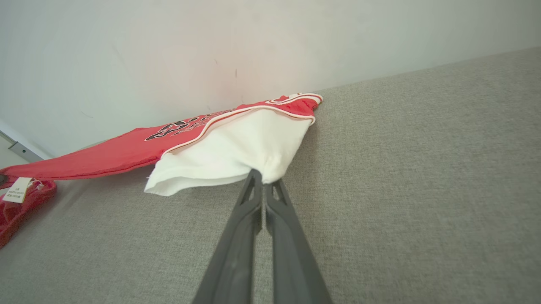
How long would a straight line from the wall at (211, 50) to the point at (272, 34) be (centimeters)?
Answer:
13.5cm
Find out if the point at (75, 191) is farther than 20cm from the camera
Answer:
yes
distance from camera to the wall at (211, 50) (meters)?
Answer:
0.437m
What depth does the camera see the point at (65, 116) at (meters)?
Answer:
0.689m
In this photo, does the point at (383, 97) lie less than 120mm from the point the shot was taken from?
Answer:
no
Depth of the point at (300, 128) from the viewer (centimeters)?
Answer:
18.2cm
